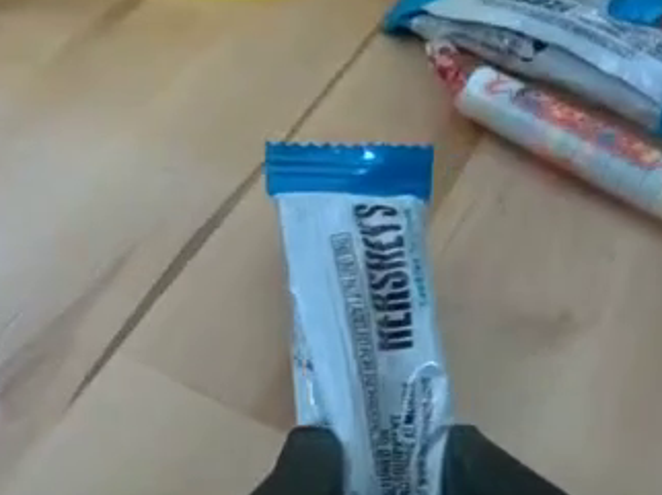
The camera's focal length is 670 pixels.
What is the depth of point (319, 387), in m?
0.104
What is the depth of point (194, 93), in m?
0.165
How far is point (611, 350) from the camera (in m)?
0.117
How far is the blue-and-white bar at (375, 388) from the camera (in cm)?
10.4
